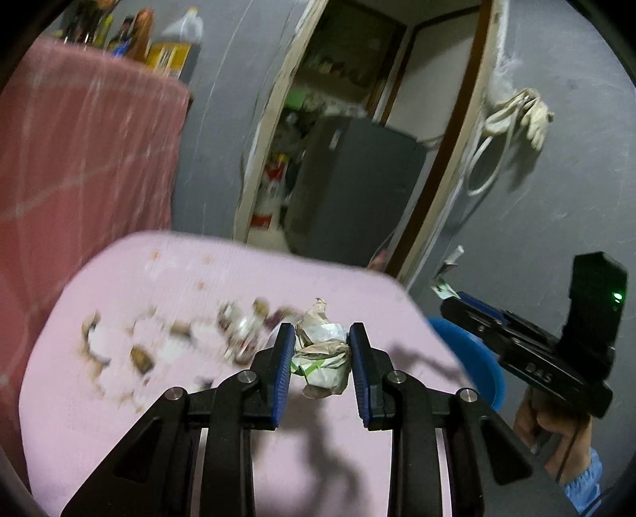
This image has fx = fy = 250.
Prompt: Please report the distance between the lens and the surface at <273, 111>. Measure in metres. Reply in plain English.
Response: Measured from the camera, the surface at <273, 111> is 0.565 m away.

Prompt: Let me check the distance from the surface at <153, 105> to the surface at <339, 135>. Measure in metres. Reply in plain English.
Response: distance from the surface at <153, 105> to the surface at <339, 135> is roughly 0.907 m

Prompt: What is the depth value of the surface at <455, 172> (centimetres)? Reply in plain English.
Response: In this image, the depth of the surface at <455, 172> is roughly 79.3 cm.

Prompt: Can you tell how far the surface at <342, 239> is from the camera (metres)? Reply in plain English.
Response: The range from the camera to the surface at <342, 239> is 1.270 m.

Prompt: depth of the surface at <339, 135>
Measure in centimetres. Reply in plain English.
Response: The distance between the lens and the surface at <339, 135> is 101.8 cm.

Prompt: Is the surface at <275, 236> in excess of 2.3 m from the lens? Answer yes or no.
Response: no

